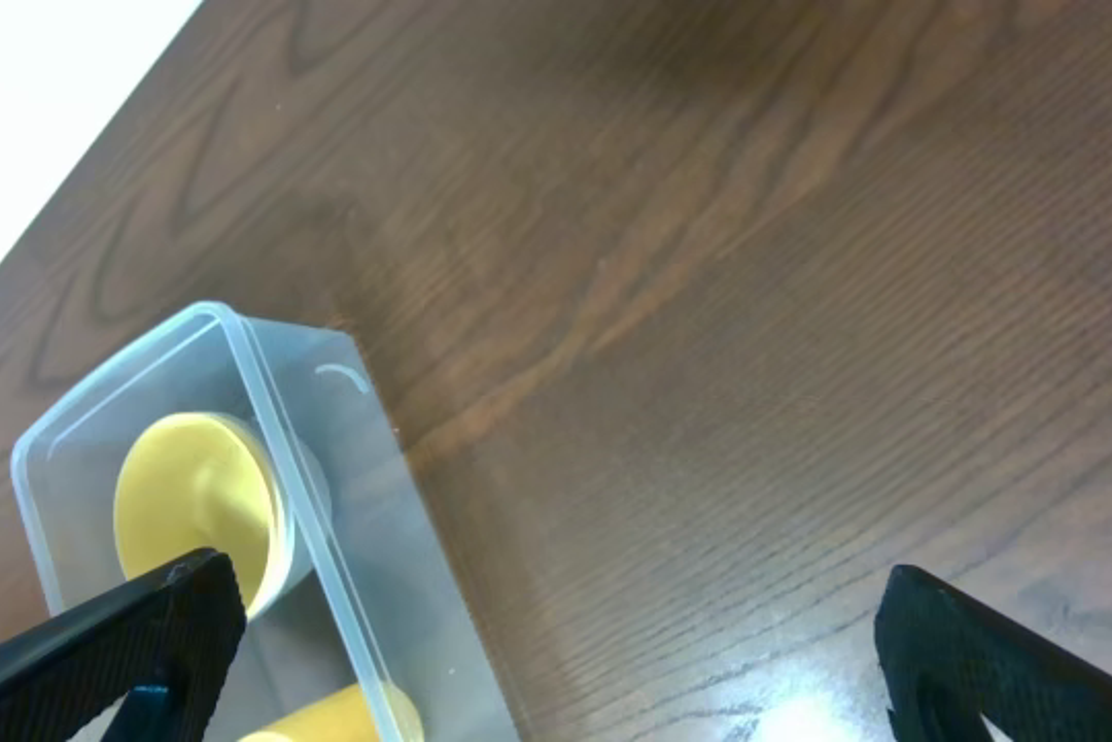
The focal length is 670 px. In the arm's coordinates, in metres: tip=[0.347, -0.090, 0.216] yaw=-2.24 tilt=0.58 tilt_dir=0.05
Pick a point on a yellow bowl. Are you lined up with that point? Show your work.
Yellow bowl: at (196, 491)
Spot straight below the gripper: (750, 446)
Offset right in the picture ≈ -0.286 m
Offset up in the picture ≈ -0.035 m
Picture right, in the arm's axes = (cos(yaw), sin(yaw)) = (cos(-2.24), sin(-2.24)) = (-0.620, -0.784)
Picture up, in the arm's axes = (-sin(yaw), cos(yaw)) = (0.784, -0.620)
Move = offset right * picture right + offset up * picture up = -0.286 * (-0.620, -0.784) + (-0.035) * (0.784, -0.620) = (0.150, 0.246) m
New position = tip + move = (0.347, -0.090) + (0.150, 0.246) = (0.497, 0.156) m
Length of the move = sqrt(0.150^2 + 0.246^2) = 0.288 m
Lined up (within 0.02 m)? 0.288 >= 0.02, so no
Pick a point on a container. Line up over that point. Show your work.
Container: at (155, 380)
Spot straight below the gripper: (750, 446)
Offset right in the picture ≈ -0.280 m
Offset up in the picture ≈ 0.027 m
Picture right, in the arm's axes = (cos(yaw), sin(yaw)) = (cos(-2.24), sin(-2.24)) = (-0.620, -0.784)
Picture up, in the arm's axes = (-sin(yaw), cos(yaw)) = (0.784, -0.620)
Move = offset right * picture right + offset up * picture up = -0.280 * (-0.620, -0.784) + 0.027 * (0.784, -0.620) = (0.195, 0.203) m
New position = tip + move = (0.347, -0.090) + (0.195, 0.203) = (0.542, 0.113) m
Length of the move = sqrt(0.195^2 + 0.203^2) = 0.281 m
Lined up already (within 0.02 m)? 0.281 >= 0.02, so no
